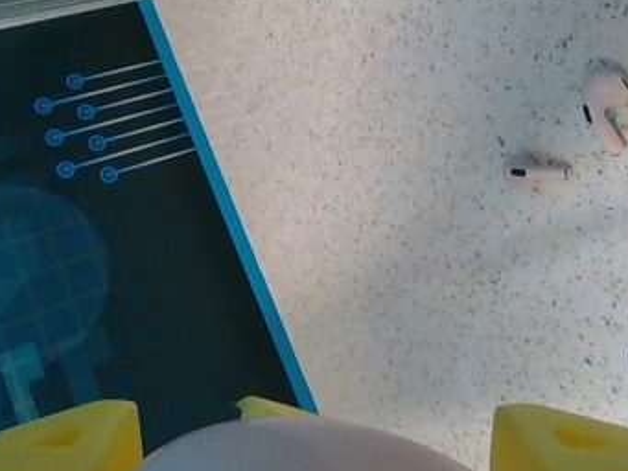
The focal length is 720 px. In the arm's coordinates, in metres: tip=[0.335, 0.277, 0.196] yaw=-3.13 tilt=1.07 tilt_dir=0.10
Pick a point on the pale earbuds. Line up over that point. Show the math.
Pale earbuds: pixel (606, 105)
Going straight down, the gripper lands: right of the picture
Gap right in the picture ≈ -0.103 m
Gap up in the picture ≈ -0.036 m
Picture right, in the arm's axes = (cos(yaw), sin(yaw)) = (cos(-3.13), sin(-3.13)) = (-1.000, -0.012)
Picture up, in the arm's axes = (-sin(yaw), cos(yaw)) = (0.012, -1.000)
Move = gap right × picture right + gap up × picture up = -0.103 × (-1.000, -0.012) + (-0.036) × (0.012, -1.000) = (0.103, 0.037) m
Goal = tip + move = (0.335, 0.277) + (0.103, 0.037) = (0.438, 0.314) m
Length of the move = √(0.103² + 0.037²) = 0.109 m
Already lined up (within 0.02 m)? 0.109 ≥ 0.02, so no
